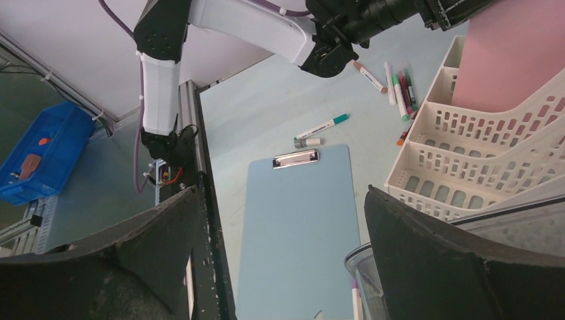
<question>I want to know how far the point at (404, 111) is from the camera. Report lengths in centimeters. Roughly is fine.</question>
<answer>56</answer>
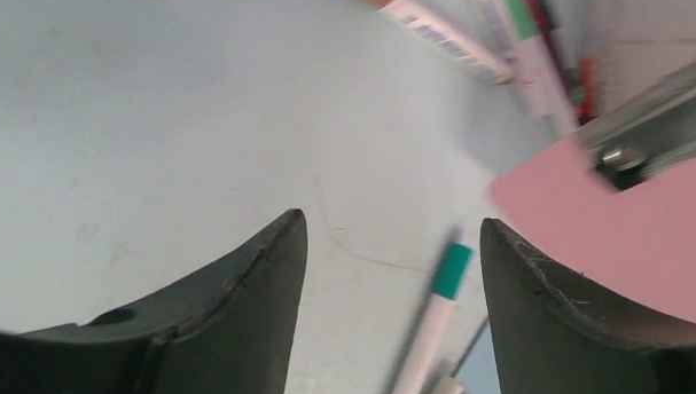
<question>I want to know how far the point at (178, 118) is from the camera. Report lengths in centimeters. Roughly is fine.</question>
<answer>18</answer>
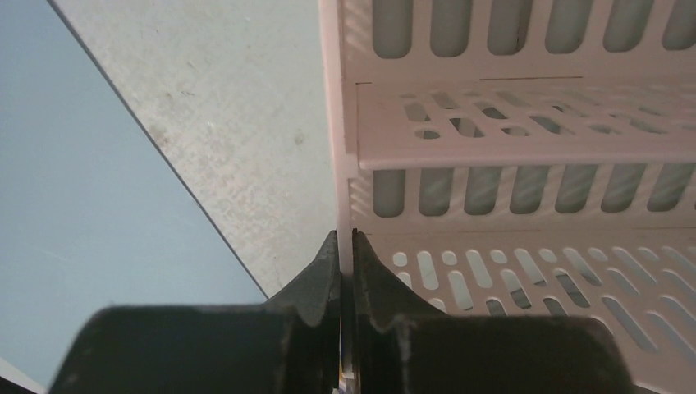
<question>I want to know how far the point at (308, 28) is from the camera. Report lengths in centimeters. Roughly is fine.</question>
<answer>15</answer>
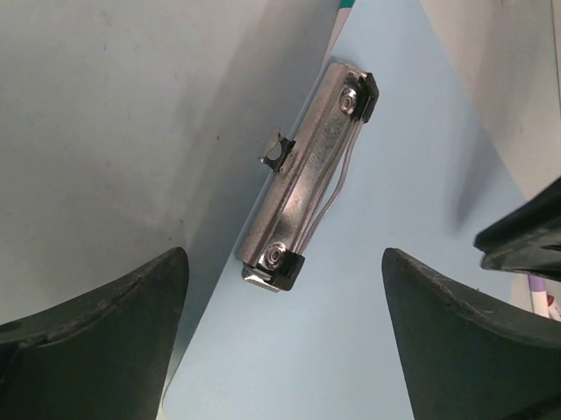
<question>I want to know how far the point at (6, 269) is from the camera. Report lengths in centimeters. Roughly is fine.</question>
<answer>12</answer>
